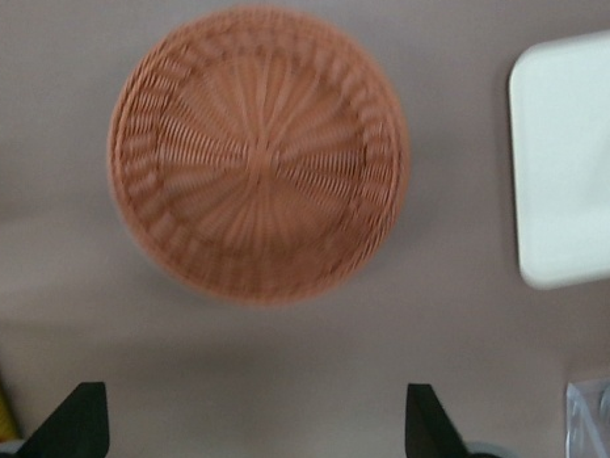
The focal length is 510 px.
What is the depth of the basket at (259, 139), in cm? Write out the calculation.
Physical size ≈ 28.8 cm
Edge pixels: (116, 107), (401, 202)
Size in pixels = √((401 − 116)² + (202 − 107)²) = 300 px
Distance = focal length × physical size / size in pixels = 510 × 28.8 / 300 = 49.0 cm
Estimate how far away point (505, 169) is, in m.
0.560
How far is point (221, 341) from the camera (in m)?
0.612
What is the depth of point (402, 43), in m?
0.518
